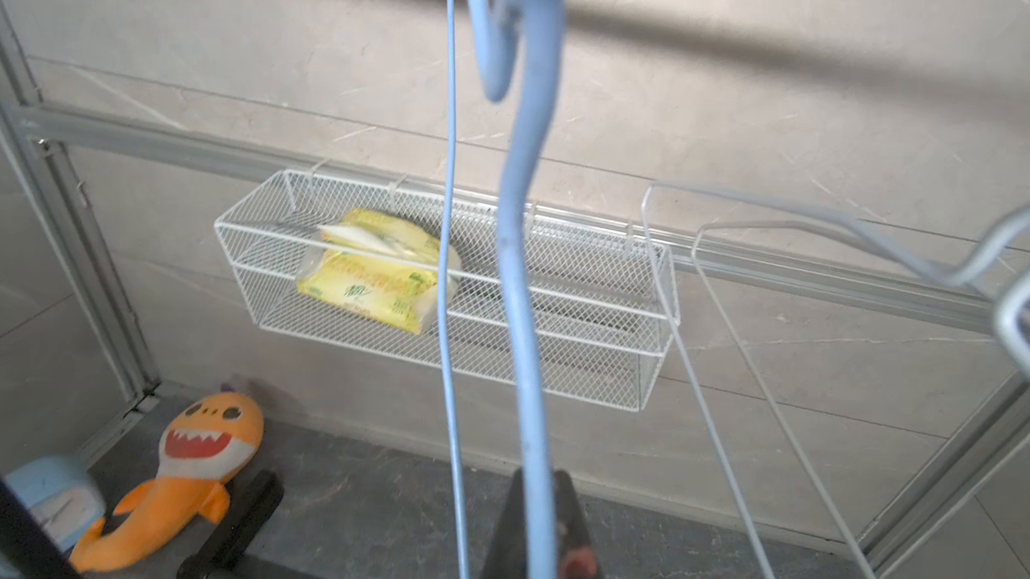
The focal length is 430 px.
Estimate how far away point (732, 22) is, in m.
0.373
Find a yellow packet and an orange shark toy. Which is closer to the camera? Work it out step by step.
Yellow packet: at (388, 290), depth ≈ 38.6 cm
Orange shark toy: at (211, 441), depth ≈ 56.6 cm
Compare the depths: 38.6 < 56.6
Answer: yellow packet
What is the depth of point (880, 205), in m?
0.435
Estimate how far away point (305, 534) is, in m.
0.569
